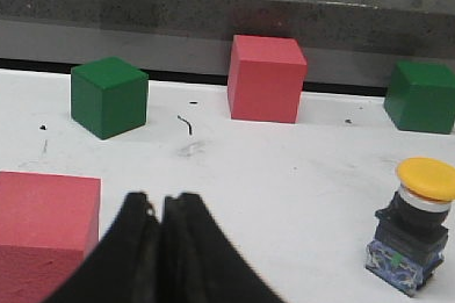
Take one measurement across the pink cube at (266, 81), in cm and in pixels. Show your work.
True size ≈ 7.8 cm
Endpoints: (264, 120), (270, 37)
Size in pixels = √((270 - 264)² + (120 - 37)²) = 83 px
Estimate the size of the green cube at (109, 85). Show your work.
True size ≈ 7.1 cm
Endpoints: (109, 57), (109, 136)
Size in pixels = 136 - 57 = 79 px
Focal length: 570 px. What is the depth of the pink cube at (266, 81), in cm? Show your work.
Depth = focal length · true size / size in pixels = 570 · 7.8 / 83 = 53.6 cm
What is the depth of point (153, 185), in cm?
42.5
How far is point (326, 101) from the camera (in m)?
0.57
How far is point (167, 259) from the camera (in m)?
0.11
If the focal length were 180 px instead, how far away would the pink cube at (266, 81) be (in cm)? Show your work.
Depth = focal length · true size / size in pixels = 180 · 7.8 / 83 = 16.9 cm
